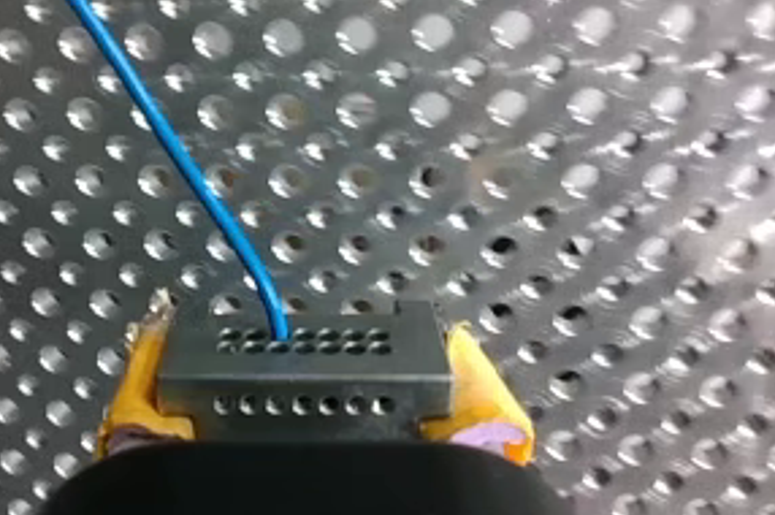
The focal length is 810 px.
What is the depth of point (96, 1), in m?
0.228
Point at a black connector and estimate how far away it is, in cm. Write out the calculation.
Pixel: (304, 359)
Edges: (158, 369), (448, 372)
Size in pixels = √((448 - 158)² + (372 - 369)²) = 290 px
Physical size ≈ 4.3 cm
Depth = focal length · physical size / size in pixels = 810 · 4.3 / 290 = 12.0 cm
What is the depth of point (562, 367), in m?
0.235
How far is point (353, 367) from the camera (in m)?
0.122
